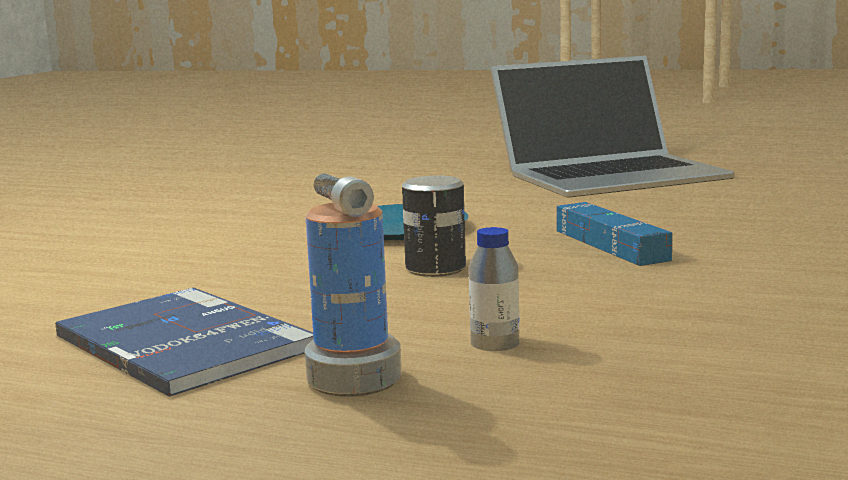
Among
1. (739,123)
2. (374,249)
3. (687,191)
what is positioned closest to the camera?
(374,249)

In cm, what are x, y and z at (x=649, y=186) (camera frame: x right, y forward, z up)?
(36.6, 168.7, 8.7)

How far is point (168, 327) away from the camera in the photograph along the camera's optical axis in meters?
1.046

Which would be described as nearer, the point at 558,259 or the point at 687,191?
the point at 558,259

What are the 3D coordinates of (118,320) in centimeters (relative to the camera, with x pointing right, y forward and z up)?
(-31.5, 107.4, -8.3)

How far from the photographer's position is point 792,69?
346.9cm

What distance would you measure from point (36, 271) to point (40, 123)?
1.613m

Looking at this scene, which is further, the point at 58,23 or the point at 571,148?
the point at 58,23

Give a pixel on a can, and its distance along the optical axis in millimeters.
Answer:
(434,225), 1221 millimeters

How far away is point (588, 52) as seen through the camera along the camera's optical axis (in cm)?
371.6

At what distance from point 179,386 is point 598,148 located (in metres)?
1.147

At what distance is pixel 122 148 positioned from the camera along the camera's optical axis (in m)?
2.319

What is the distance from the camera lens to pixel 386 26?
3.976 metres

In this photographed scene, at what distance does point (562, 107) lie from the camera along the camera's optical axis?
1885mm

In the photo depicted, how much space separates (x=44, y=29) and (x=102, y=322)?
386.2cm

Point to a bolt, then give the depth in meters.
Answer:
(345,193), 0.849 meters

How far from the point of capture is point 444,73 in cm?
379.6

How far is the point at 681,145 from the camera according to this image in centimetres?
208.2

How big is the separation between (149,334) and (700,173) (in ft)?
3.403
